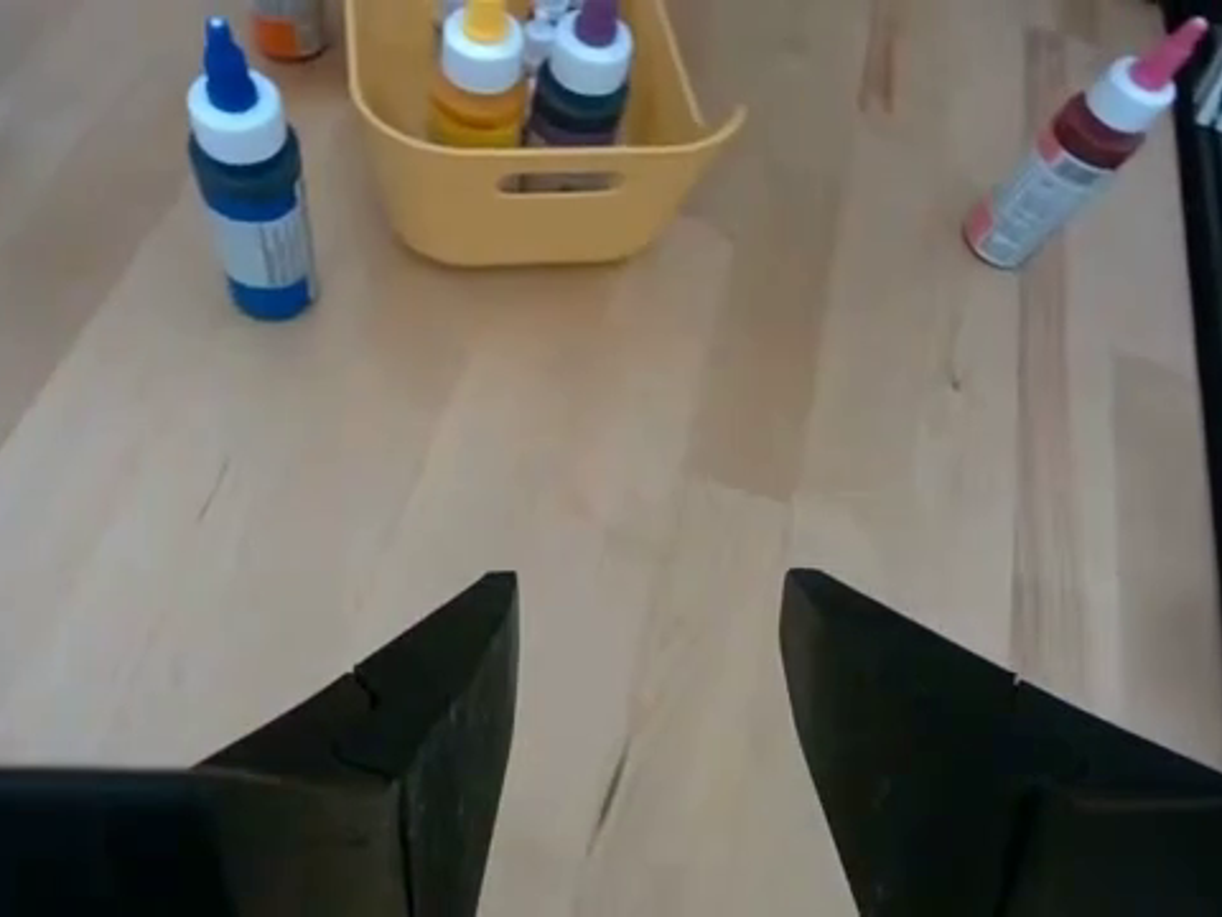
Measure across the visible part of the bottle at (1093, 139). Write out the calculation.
Real span ≈ 3.4 cm
Endpoints: (1060, 110), (1121, 164)
Span in pixels = √((1121 - 1060)² + (164 - 110)²) = 81 px
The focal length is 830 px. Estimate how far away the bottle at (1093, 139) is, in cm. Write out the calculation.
Distance from the camera = focal length × real span / span in pixels = 830 × 3.4 / 81 = 34.8 cm
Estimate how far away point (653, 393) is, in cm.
33.8
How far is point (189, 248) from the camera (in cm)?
33.3
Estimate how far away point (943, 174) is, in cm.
42.4
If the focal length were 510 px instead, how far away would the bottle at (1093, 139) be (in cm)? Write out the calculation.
Distance from the camera = focal length × real span / span in pixels = 510 × 3.4 / 81 = 21.4 cm
